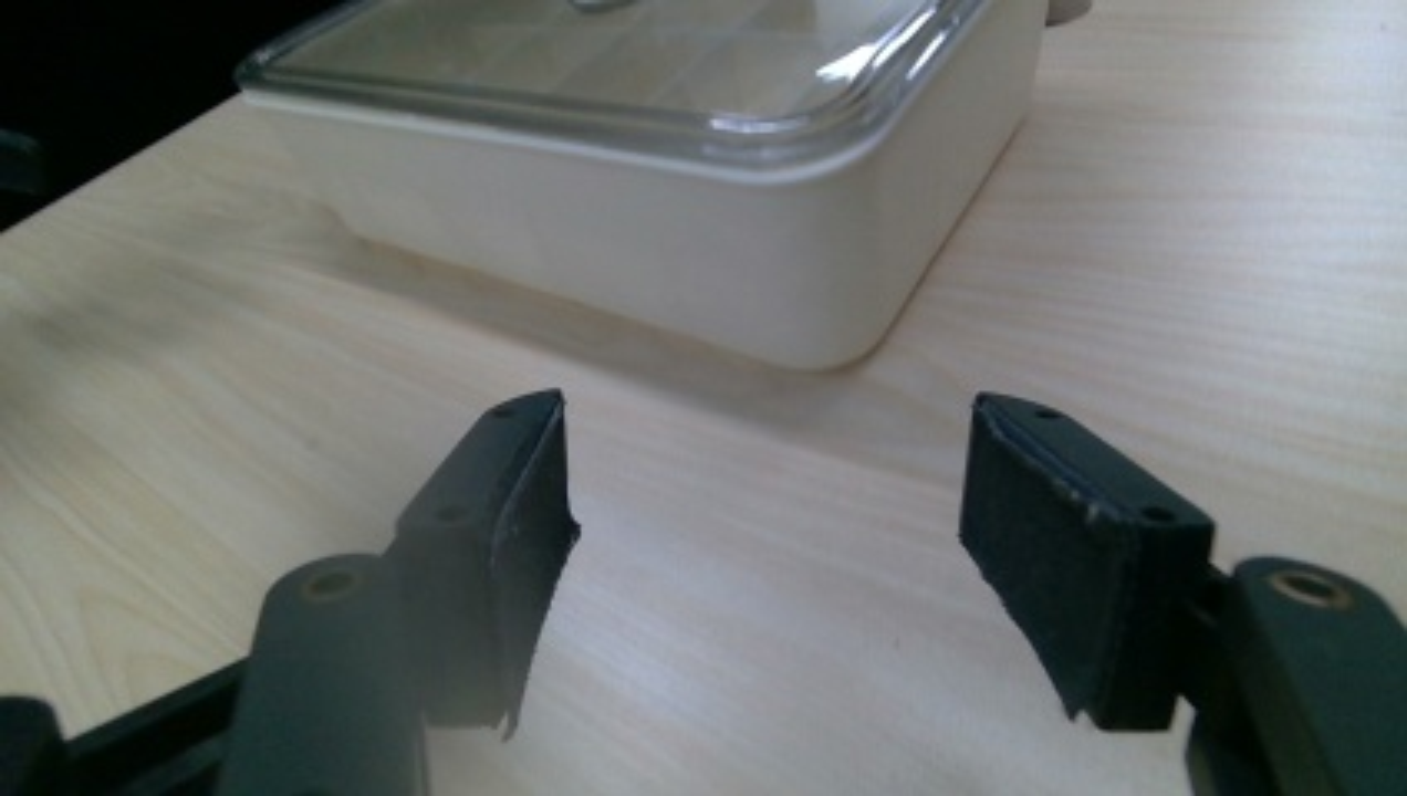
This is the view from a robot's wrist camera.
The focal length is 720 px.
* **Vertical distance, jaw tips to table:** 7.8cm
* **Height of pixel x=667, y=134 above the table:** 8.1cm
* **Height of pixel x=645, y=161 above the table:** 7.7cm
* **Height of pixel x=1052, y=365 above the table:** 0.0cm
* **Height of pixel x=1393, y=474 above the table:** 0.0cm
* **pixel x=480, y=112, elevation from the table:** 8.1cm
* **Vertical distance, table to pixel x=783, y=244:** 5.6cm
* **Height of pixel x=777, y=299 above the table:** 3.5cm
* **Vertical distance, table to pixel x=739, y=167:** 7.7cm
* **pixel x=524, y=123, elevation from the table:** 8.1cm
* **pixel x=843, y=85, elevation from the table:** 8.3cm
